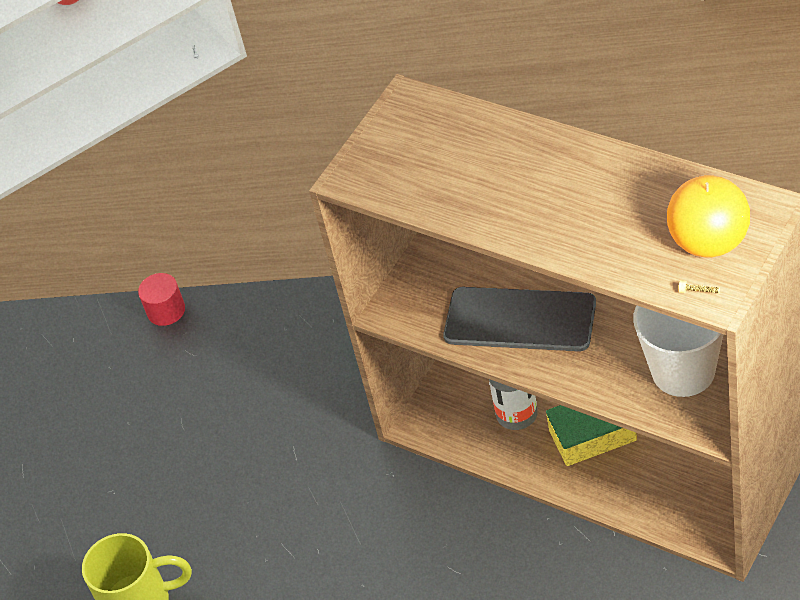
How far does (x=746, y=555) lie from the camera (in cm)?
204.8

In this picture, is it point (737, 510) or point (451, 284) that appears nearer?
point (737, 510)

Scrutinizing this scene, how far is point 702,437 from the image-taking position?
1933 mm

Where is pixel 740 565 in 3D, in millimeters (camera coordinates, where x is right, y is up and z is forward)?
(361, -282, 2050)

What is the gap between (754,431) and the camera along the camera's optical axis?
1.91 m

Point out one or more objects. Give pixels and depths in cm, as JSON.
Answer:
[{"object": "cylinder", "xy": [161, 299], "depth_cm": 239.6}, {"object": "bolt", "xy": [686, 286], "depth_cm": 177.4}]

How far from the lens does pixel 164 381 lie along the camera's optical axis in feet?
7.78

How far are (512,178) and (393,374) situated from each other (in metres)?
0.40

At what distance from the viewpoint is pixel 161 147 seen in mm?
3731

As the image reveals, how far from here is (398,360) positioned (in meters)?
2.23

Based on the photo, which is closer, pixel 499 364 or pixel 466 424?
pixel 499 364

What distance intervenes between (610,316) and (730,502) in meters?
0.26

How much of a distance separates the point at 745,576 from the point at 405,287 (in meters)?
0.48

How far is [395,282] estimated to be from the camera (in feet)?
6.97

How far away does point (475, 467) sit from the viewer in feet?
7.25

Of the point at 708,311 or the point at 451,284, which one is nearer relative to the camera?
the point at 708,311

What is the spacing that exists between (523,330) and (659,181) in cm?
25.6

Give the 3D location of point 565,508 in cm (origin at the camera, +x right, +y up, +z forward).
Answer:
(18.5, -23.3, 215.7)
